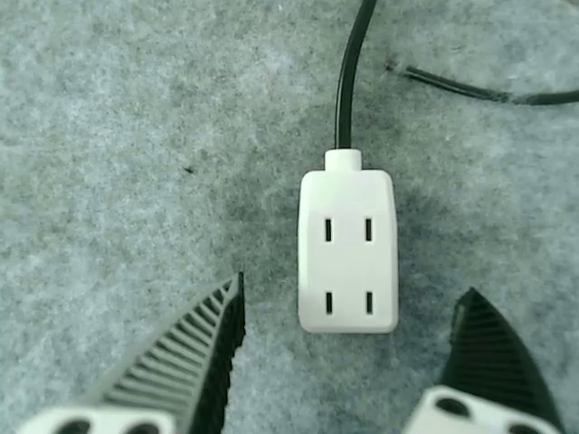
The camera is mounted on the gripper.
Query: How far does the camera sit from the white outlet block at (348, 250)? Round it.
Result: ~11 cm.
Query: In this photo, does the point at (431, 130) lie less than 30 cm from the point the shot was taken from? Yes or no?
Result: Yes.
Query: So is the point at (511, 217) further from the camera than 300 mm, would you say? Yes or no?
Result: No.
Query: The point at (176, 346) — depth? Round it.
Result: ~9 cm.
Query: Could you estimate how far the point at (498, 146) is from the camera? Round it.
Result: ~14 cm.
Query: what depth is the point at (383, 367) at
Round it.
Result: ~14 cm.
